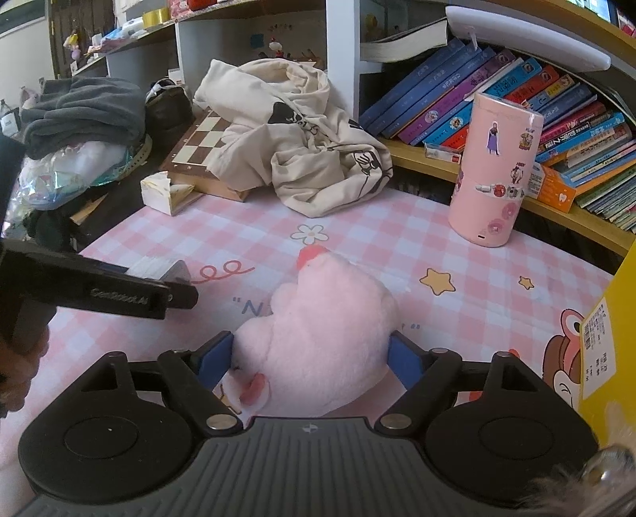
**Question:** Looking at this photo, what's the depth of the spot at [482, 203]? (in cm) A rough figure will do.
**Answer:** around 27 cm

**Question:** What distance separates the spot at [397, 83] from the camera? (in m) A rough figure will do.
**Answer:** around 0.39 m

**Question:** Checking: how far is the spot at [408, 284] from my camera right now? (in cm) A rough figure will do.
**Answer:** around 26 cm

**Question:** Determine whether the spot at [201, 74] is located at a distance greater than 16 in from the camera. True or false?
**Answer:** true

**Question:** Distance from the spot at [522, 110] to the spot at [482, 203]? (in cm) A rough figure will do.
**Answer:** around 11 cm

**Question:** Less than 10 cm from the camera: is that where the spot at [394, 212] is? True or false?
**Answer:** false

